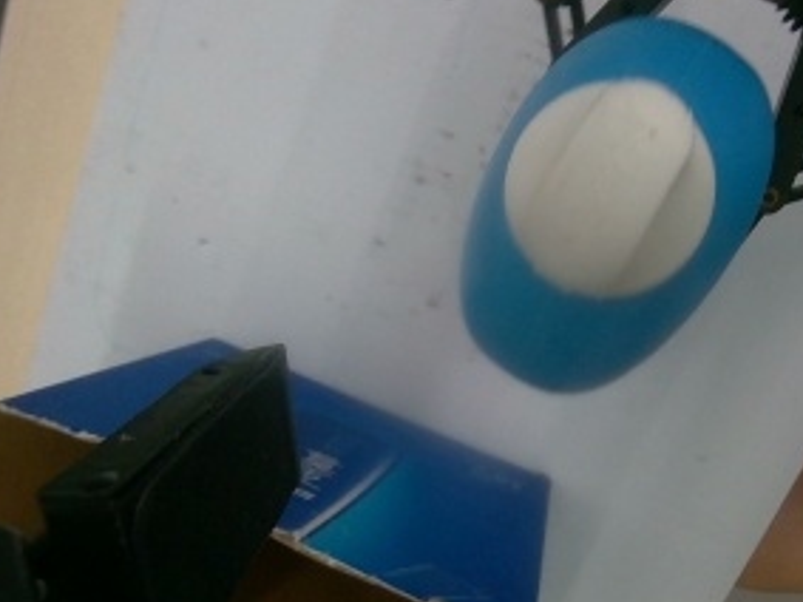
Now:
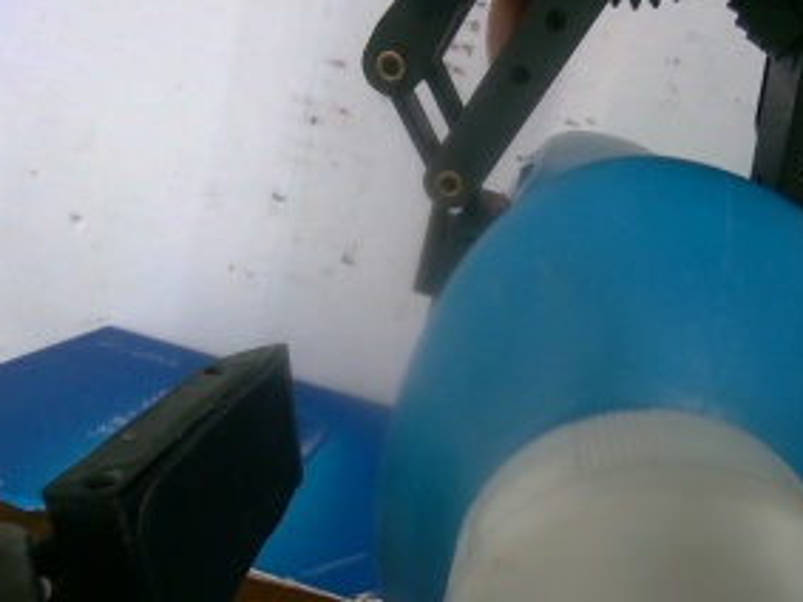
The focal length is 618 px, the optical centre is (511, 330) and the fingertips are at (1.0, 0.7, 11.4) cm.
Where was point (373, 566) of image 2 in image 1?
[441, 576]
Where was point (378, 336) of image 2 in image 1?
[453, 376]
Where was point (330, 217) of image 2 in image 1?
[422, 264]
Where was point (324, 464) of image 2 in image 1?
[391, 484]
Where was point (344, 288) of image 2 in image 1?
[426, 328]
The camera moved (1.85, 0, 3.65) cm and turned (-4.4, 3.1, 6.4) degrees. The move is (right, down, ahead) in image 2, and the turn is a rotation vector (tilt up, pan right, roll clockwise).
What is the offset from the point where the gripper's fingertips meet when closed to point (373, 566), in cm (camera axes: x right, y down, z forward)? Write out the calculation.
In image 1: (441, 576)
Lens distortion: small
Corrected for the turn = (441, 576) rotated by (4.4, -3.1, -6.4) degrees = (434, 532)
Parallax in x = 434 - 373 = 61 px
Pixels from centre = 434 - 511 = -77 px
Depth = (focal length * move right - pixels from centre * move ahead) / parallax = (618 * 1.85 - (-77) * 3.65) / 61 = (1143.3 - (-281.05)) / 61 = 1424.35 / 61 = 23.3 cm
Right of the camera = (x - centre x) * depth / focal length = (373 - 511) * 23.3 / 618 = -5.2 cm
Down from the camera = (y - centre y) * depth / focal length = (566 - 330) * 23.3 / 618 = 8.9 cm
From the fingertips = (right, down, depth) - fingertips = (-5.2, 8.9, 23.3) - (1.0, 0.7, 11.4) = (-6.2, 8.2, 11.9) cm
Between the fingers? no
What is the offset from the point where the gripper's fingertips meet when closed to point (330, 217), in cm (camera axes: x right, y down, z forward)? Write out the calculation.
In image 1: (422, 264)
Lens distortion: small
Corrected for the turn = (422, 264) rotated by (4.4, -3.1, -6.4) degrees = (377, 227)
Parallax in x = 377 - 330 = 47 px
Pixels from centre = 377 - 511 = -134 px
Depth = (focal length * move right - pixels from centre * move ahead) / parallax = (618 * 1.85 - (-134) * 3.65) / 47 = (1143.3 - (-489.1)) / 47 = 1632.4 / 47 = 34.7 cm
Right of the camera = (x - centre x) * depth / focal length = (330 - 511) * 34.7 / 618 = -10.2 cm
Down from the camera = (y - centre y) * depth / focal length = (217 - 330) * 34.7 / 618 = -6.3 cm
From the fingertips = (right, down, depth) - fingertips = (-10.2, -6.3, 34.7) - (1.0, 0.7, 11.4) = (-11.2, -7.0, 23.3) cm
Between the fingers? no
